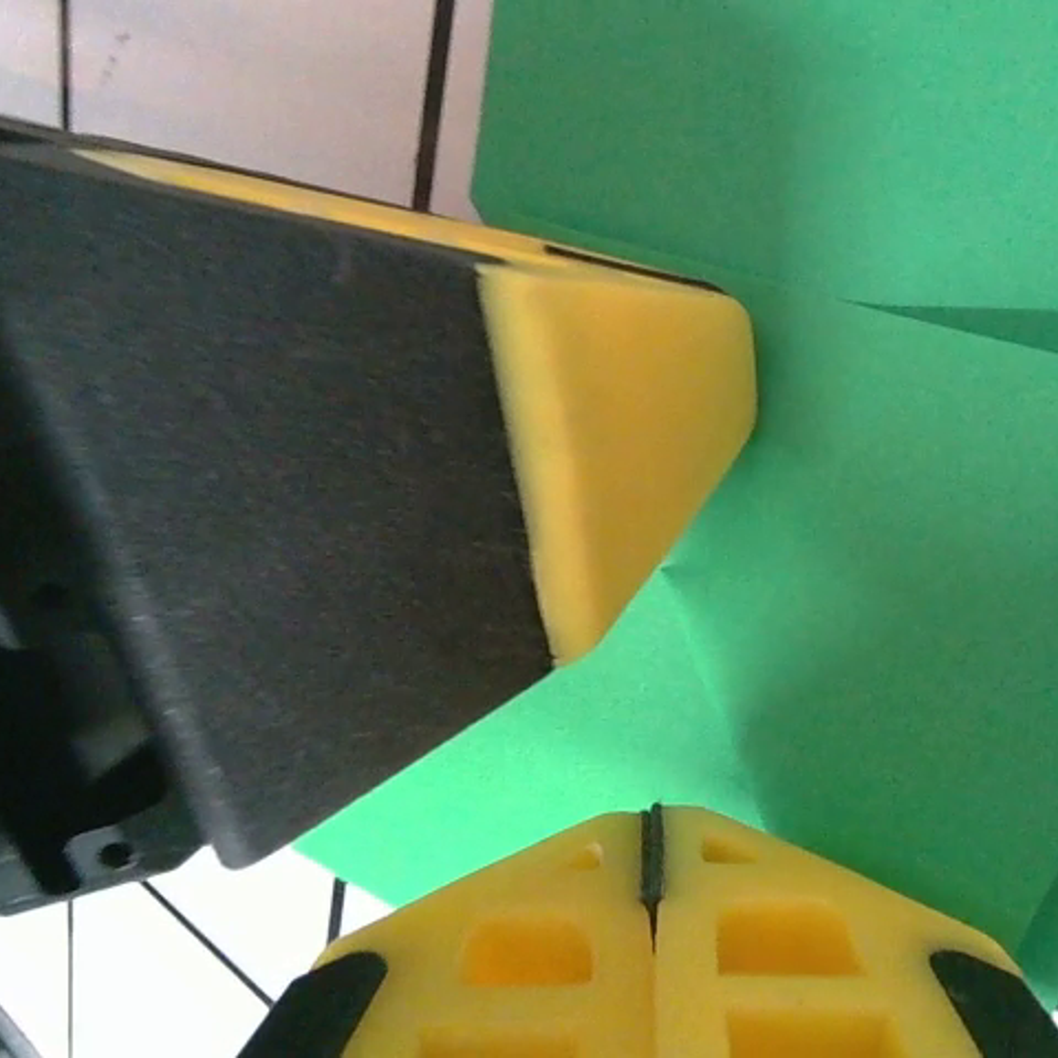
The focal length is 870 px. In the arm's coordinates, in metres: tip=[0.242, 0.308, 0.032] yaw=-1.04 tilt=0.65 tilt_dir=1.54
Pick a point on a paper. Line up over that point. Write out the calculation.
Paper: at (988, 552)
Going straight down, the gripper lands at: (742, 789)
Gap right in the picture: about 0.028 m
Gap up in the picture: about 0.032 m
Picture right, in the arm's axes = (cos(yaw), sin(yaw)) = (cos(-1.04), sin(-1.04)) = (0.506, -0.862)
Picture up, in the arm's axes = (-sin(yaw), cos(yaw)) = (0.862, 0.506)
Move = gap right * picture right + gap up * picture up = 0.028 * (0.506, -0.862) + 0.032 * (0.862, 0.506) = (0.042, -0.008) m
Goal = tip + move = (0.242, 0.308) + (0.042, -0.008) = (0.284, 0.300) m
Length of the move = sqrt(0.042^2 + (-0.008)^2) = 0.043 m
Lined up to begin with (within 0.02 m)? 0.043 >= 0.02, so no
